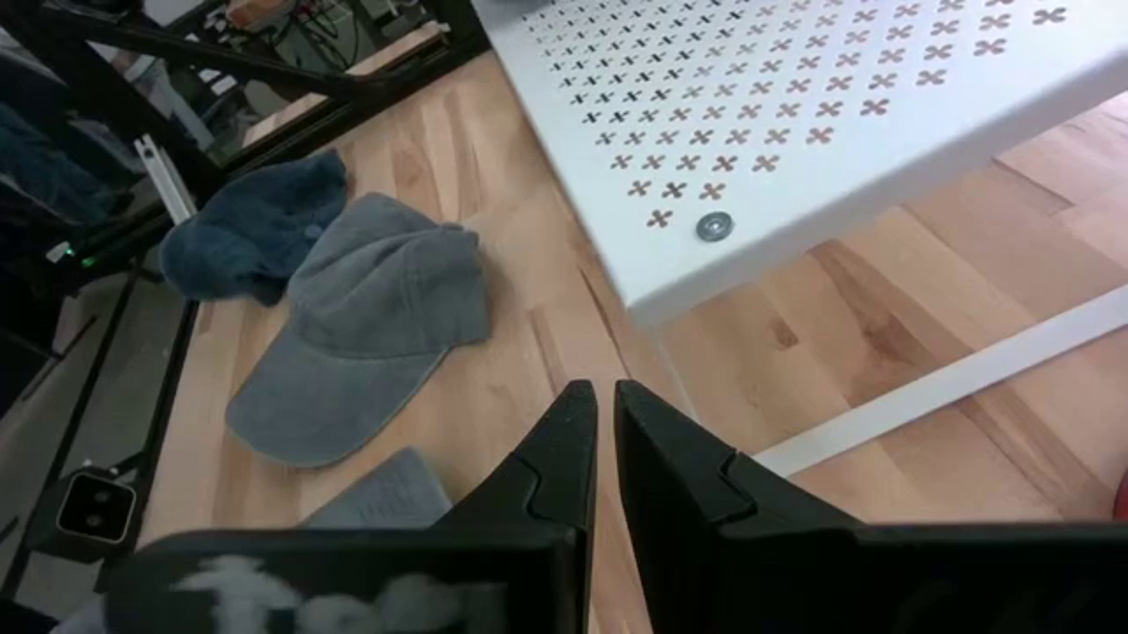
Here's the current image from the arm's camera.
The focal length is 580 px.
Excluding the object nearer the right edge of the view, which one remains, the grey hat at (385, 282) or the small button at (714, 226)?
The grey hat
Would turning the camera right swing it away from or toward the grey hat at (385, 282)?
Away from
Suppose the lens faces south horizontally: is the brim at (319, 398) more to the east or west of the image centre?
East
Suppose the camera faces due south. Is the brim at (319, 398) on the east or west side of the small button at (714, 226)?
East
